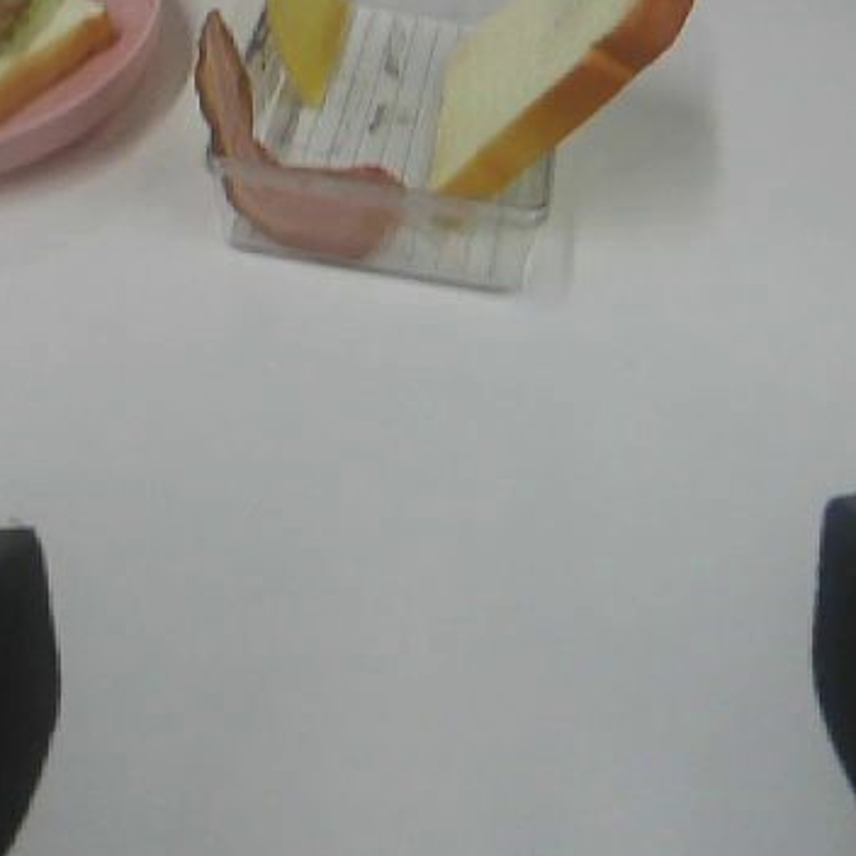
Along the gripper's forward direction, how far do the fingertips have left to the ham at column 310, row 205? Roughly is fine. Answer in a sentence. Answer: The approach-axis offset between the TCP and the ham at column 310, row 205 is 35 cm.
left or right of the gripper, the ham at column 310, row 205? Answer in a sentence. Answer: To bring the tool in line with the ham at column 310, row 205, nudge it left.
